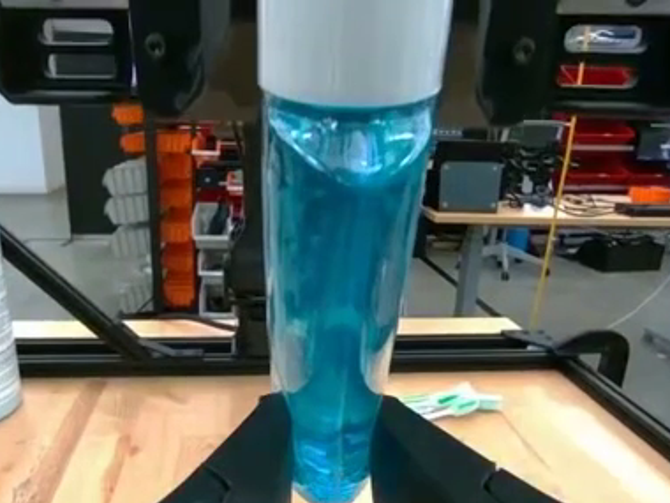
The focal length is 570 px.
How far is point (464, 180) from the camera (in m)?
2.230
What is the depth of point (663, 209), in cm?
238.2
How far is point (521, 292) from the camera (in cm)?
374.7
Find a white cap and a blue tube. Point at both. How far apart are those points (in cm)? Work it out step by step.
White cap: at (349, 52), depth ≈ 6.6 cm
Blue tube: at (346, 152), depth ≈ 7.1 cm
Difference across the image ≈ 1.0 cm
Depth difference = 7.1 - 6.6 = 0.5 cm
Total distance = sqrt(difference across the image^2 + depth difference^2) = sqrt(1.0^2 + 0.5^2) = 1.1 cm
